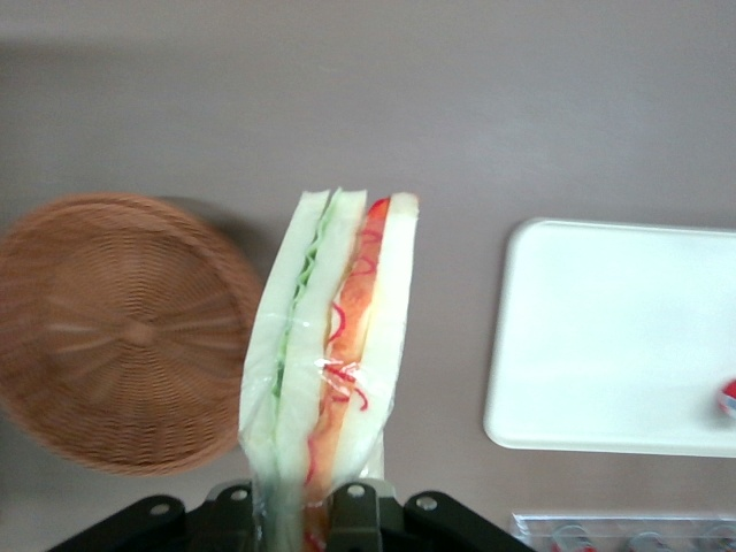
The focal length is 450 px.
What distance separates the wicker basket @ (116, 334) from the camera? 0.480 metres.
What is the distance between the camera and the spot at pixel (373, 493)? 0.113 metres.
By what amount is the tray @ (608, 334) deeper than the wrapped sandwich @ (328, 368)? 0.352 metres.
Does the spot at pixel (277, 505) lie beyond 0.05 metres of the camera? Yes.
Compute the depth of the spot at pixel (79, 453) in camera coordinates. 0.451 metres.
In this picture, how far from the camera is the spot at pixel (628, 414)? 0.509 metres.
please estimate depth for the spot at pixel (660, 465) 0.529 metres.
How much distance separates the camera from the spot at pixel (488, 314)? 0.488 metres.
